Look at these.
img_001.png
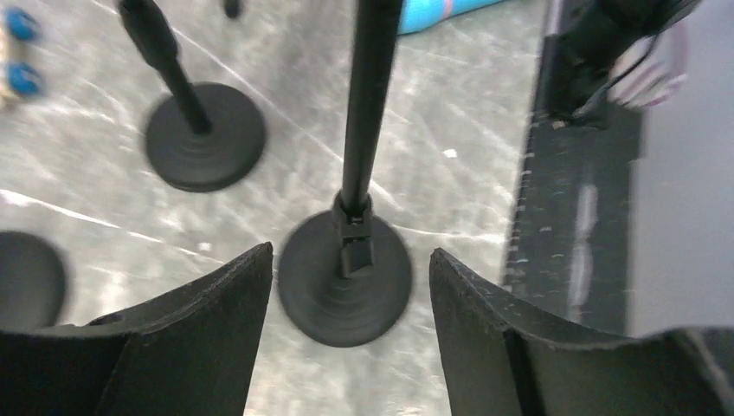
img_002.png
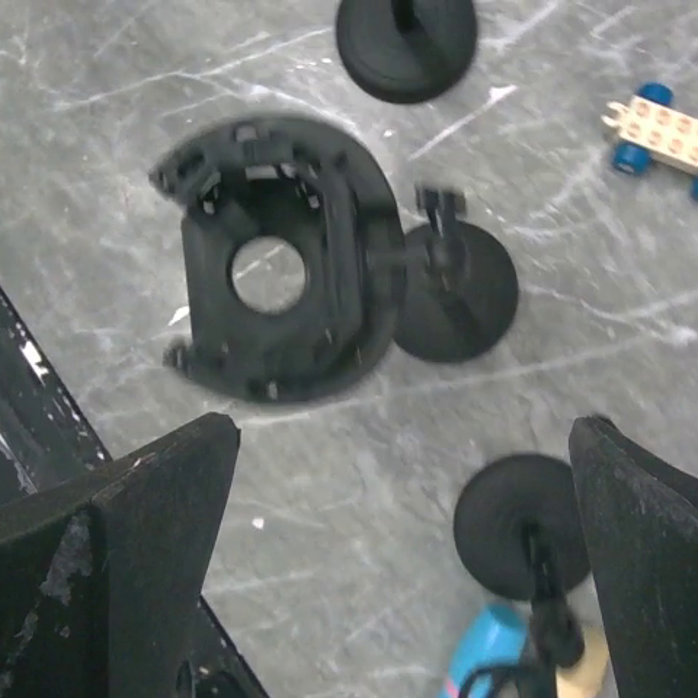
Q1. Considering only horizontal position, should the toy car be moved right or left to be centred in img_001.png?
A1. right

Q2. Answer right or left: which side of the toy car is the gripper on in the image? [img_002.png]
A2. left

